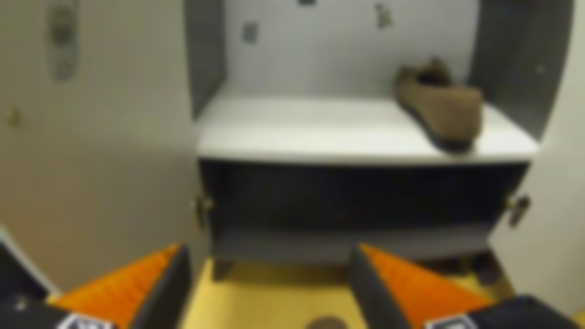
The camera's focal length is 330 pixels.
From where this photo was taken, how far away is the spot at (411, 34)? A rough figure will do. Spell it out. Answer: four hundred eighty-five millimetres
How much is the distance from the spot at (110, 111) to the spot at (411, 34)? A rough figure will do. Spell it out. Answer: four hundred ninety-four millimetres
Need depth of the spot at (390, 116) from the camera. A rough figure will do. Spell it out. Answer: four hundred fifty-eight millimetres
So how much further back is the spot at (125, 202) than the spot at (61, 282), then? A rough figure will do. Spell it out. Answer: eighty-one millimetres
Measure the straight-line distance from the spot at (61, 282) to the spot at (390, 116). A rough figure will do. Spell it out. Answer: four hundred fifty-one millimetres
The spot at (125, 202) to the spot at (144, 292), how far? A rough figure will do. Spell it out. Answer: one hundred thirty-six millimetres
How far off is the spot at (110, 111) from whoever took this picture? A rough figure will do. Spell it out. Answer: one hundred eighty-eight millimetres
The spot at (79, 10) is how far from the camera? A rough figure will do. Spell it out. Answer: one hundred thirty millimetres
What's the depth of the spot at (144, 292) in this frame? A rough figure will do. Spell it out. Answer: one hundred six millimetres
